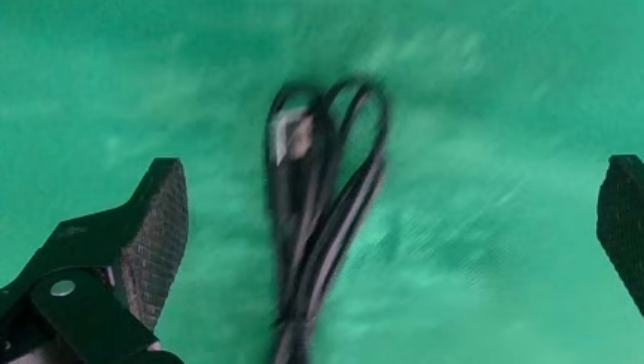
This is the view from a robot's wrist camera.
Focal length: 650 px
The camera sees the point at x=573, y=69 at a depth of 232 millimeters.
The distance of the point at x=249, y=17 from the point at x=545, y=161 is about 121 millimeters.
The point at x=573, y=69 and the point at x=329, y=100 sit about 91 millimeters from each other.
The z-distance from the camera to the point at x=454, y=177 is 238 millimeters.
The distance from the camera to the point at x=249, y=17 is 215 millimeters.
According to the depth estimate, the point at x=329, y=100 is 225 millimeters from the camera.
